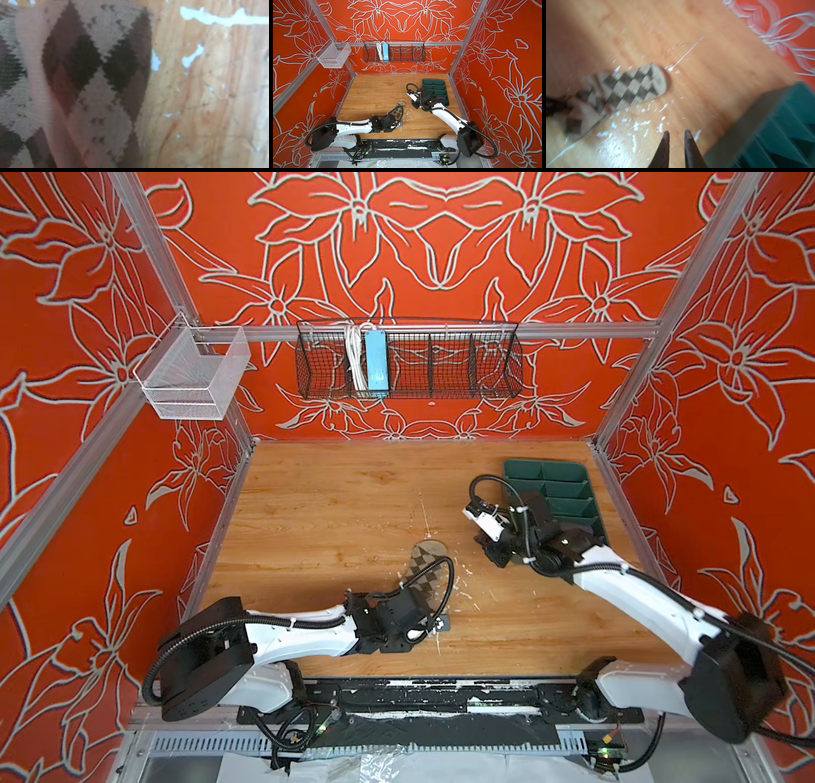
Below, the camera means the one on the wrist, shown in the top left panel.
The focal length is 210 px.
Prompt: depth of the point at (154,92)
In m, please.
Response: about 0.097 metres

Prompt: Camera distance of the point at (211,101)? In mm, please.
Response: about 91 millimetres

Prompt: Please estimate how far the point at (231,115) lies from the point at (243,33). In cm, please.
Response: about 3.0 centimetres

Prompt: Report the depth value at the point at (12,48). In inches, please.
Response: about 3.5 inches

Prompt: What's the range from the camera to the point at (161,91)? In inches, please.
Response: about 3.8 inches

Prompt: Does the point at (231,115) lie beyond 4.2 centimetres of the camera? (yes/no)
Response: yes

